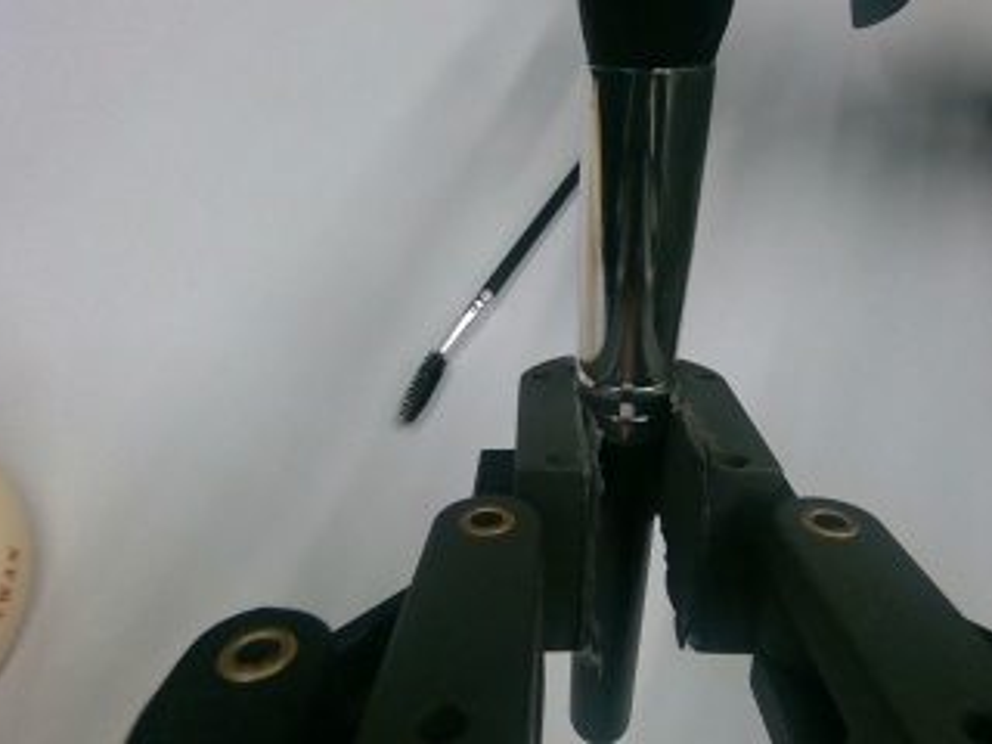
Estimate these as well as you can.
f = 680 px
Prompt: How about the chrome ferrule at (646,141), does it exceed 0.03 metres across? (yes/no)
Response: No

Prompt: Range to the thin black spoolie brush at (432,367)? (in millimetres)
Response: About 225 millimetres

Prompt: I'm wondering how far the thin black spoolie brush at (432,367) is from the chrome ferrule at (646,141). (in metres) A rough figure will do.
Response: About 0.16 metres

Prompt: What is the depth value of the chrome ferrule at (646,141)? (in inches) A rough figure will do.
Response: About 3 inches

